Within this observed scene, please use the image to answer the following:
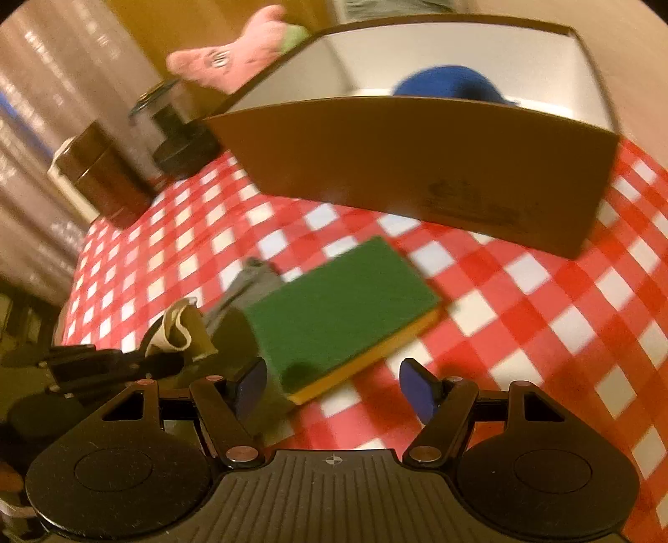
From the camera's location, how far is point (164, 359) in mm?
188

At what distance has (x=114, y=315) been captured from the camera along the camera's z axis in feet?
1.143

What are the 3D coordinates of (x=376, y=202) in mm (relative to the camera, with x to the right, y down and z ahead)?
(37, -76, 263)

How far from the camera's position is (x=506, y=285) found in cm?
19.9

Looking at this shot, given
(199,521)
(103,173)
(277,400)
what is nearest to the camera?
(199,521)

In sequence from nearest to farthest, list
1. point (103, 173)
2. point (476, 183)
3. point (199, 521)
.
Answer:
point (199, 521) < point (476, 183) < point (103, 173)

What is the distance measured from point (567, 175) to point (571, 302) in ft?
0.295

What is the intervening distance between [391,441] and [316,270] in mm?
124

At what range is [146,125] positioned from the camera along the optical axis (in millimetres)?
368

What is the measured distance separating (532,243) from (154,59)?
0.615 metres

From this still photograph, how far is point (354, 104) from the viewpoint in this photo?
174 millimetres

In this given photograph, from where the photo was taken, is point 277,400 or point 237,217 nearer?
point 277,400

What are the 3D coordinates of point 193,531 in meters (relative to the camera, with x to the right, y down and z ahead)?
(-0.022, 0.038, 0.035)

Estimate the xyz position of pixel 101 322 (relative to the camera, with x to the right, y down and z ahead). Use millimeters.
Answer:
(-330, 46, 353)

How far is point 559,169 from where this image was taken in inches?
5.29

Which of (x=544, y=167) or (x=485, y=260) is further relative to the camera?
(x=485, y=260)

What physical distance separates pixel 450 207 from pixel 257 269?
0.169m

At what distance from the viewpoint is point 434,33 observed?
0.269 m

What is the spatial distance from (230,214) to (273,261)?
113mm

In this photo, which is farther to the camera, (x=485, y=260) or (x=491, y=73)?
(x=491, y=73)

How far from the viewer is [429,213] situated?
0.785 ft

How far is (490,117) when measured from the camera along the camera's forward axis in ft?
0.442

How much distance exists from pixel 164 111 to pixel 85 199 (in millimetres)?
212
